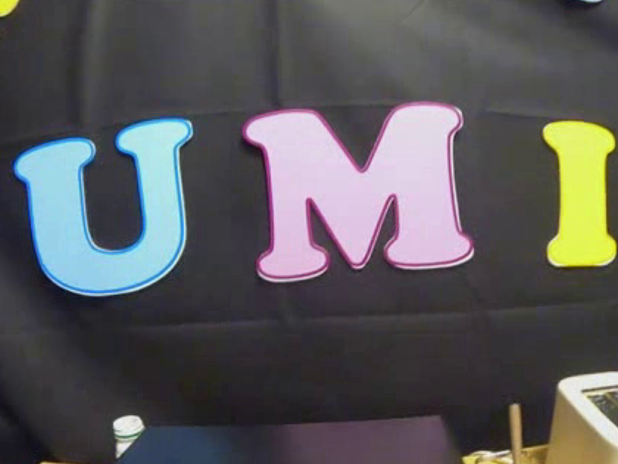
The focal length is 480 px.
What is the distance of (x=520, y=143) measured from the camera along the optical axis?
0.79 meters

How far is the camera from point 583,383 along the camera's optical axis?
1.720 feet

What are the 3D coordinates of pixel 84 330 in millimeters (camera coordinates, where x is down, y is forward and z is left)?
(182, 768, 398)

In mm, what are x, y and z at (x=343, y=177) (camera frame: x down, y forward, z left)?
(-103, 785, -55)

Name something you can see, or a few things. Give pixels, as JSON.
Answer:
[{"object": "small white-capped bottle", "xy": [130, 432]}]

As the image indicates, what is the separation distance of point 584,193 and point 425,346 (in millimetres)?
446

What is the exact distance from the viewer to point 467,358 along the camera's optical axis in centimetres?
77.4

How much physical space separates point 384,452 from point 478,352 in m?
0.47

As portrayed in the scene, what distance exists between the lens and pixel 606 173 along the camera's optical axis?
797mm

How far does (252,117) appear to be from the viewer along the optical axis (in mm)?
788

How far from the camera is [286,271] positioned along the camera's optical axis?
0.78 meters

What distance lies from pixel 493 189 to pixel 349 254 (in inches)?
11.13

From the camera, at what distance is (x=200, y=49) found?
0.79 metres

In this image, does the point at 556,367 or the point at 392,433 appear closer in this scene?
the point at 392,433

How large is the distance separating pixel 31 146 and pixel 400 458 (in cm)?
83.3

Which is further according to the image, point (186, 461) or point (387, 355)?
point (387, 355)

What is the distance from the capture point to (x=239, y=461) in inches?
14.77
